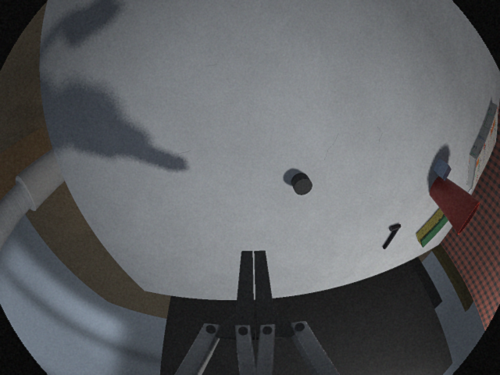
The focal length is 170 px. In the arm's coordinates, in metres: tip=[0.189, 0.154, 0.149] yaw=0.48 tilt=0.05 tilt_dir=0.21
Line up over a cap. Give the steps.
Cap: pixel (301, 183)
Where the gripper would land: (248, 190)
Error right in the picture ≈ 0.049 m
Error up in the picture ≈ 0.013 m
Picture right, in the arm's axes = (cos(yaw), sin(yaw)) = (cos(0.48), sin(0.48)) = (0.887, 0.462)
Picture up, in the arm's axes = (-sin(yaw), cos(yaw)) = (-0.462, 0.887)
Move = error right * picture right + error up * picture up = 0.049 * (0.887, 0.462) + 0.013 * (-0.462, 0.887) = (0.037, 0.034) m
New position = tip + move = (0.189, 0.154) + (0.037, 0.034) = (0.226, 0.188) m
Length of the move = sqrt(0.037^2 + 0.034^2) = 0.050 m
Already lined up (within 0.02 m)? 0.050 >= 0.02, so no
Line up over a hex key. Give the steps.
Hex key: pixel (392, 234)
Where the gripper would land: (248, 190)
Error right in the picture ≈ 0.266 m
Error up in the picture ≈ -0.115 m
Picture right, in the arm's axes = (cos(yaw), sin(yaw)) = (cos(0.48), sin(0.48)) = (0.887, 0.462)
Picture up, in the arm's axes = (-sin(yaw), cos(yaw)) = (-0.462, 0.887)
Move = error right * picture right + error up * picture up = 0.266 * (0.887, 0.462) + (-0.115) * (-0.462, 0.887) = (0.289, 0.021) m
New position = tip + move = (0.189, 0.154) + (0.289, 0.021) = (0.478, 0.175) m
Length of the move = sqrt(0.289^2 + 0.021^2) = 0.290 m
Already lined up (within 0.02 m)? 0.290 >= 0.02, so no
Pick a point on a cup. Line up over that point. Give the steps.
Cup: pixel (440, 198)
Where the gripper would land: (248, 190)
Error right in the picture ≈ 0.327 m
Error up in the picture ≈ -0.018 m
Picture right, in the arm's axes = (cos(yaw), sin(yaw)) = (cos(0.48), sin(0.48)) = (0.887, 0.462)
Picture up, in the arm's axes = (-sin(yaw), cos(yaw)) = (-0.462, 0.887)
Move = error right * picture right + error up * picture up = 0.327 * (0.887, 0.462) + (-0.018) * (-0.462, 0.887) = (0.298, 0.135) m
New position = tip + move = (0.189, 0.154) + (0.298, 0.135) = (0.487, 0.289) m
Length of the move = sqrt(0.298^2 + 0.135^2) = 0.327 m
Already lined up (within 0.02 m)? 0.327 >= 0.02, so no
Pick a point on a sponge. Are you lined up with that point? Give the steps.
Sponge: pixel (431, 227)
Where the gripper would land: (248, 190)
Error right in the picture ≈ 0.422 m
Error up in the picture ≈ -0.121 m
Picture right, in the arm's axes = (cos(yaw), sin(yaw)) = (cos(0.48), sin(0.48)) = (0.887, 0.462)
Picture up, in the arm's axes = (-sin(yaw), cos(yaw)) = (-0.462, 0.887)
Move = error right * picture right + error up * picture up = 0.422 * (0.887, 0.462) + (-0.121) * (-0.462, 0.887) = (0.430, 0.088) m
New position = tip + move = (0.189, 0.154) + (0.430, 0.088) = (0.619, 0.242) m
Length of the move = sqrt(0.430^2 + 0.088^2) = 0.439 m
Lined up (within 0.02 m)? 0.439 >= 0.02, so no
